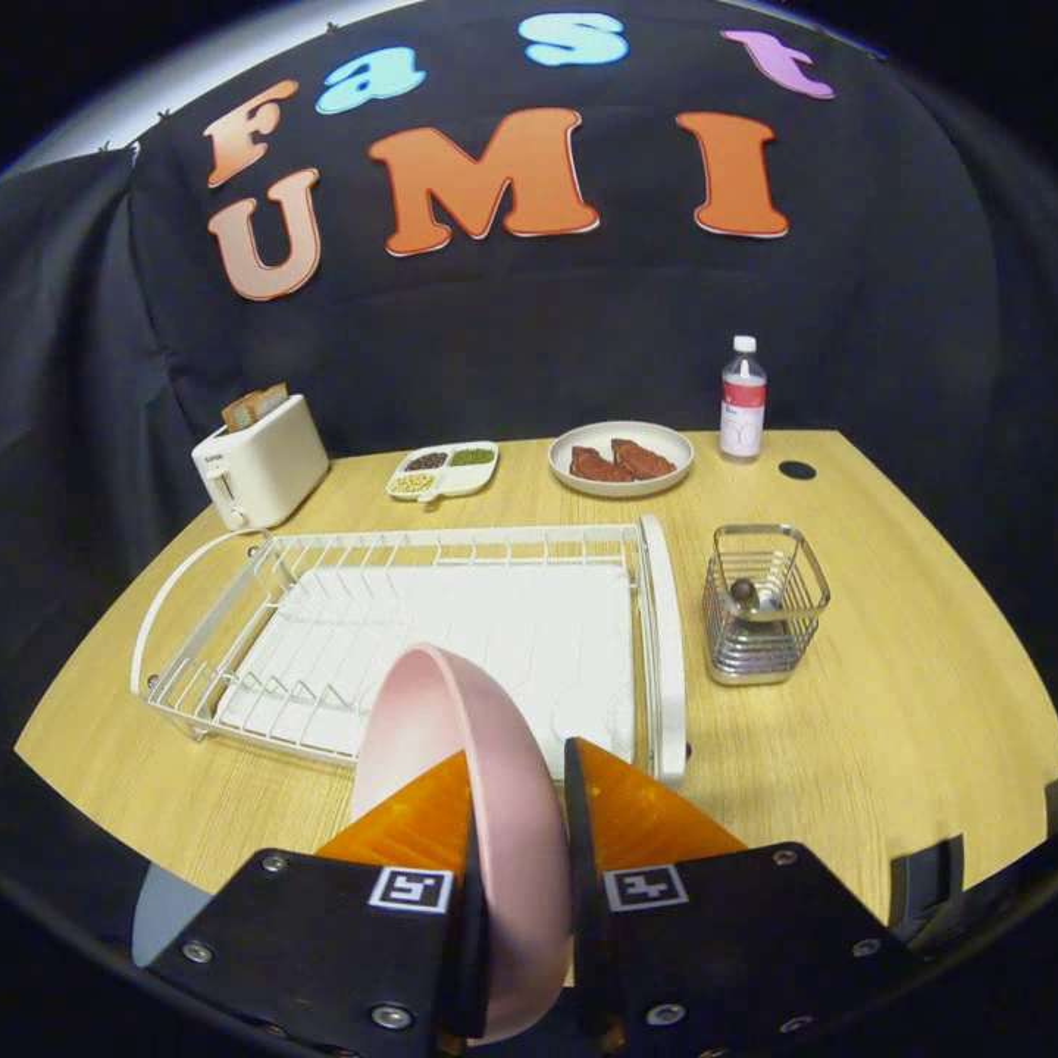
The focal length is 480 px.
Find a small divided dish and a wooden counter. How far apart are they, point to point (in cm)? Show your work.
Small divided dish: pixel (445, 473), depth ≈ 66.1 cm
Wooden counter: pixel (895, 735), depth ≈ 24.1 cm
Offset across the image ≈ 46.4 cm
Depth offset = 66.1 - 24.1 = 42.0 cm
Total distance = √(offset across the image² + depth offset²) = √(46.4² + 42.0²) = 62.6 cm
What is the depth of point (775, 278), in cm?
54.9
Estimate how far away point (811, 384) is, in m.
0.65
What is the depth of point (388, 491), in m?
0.64
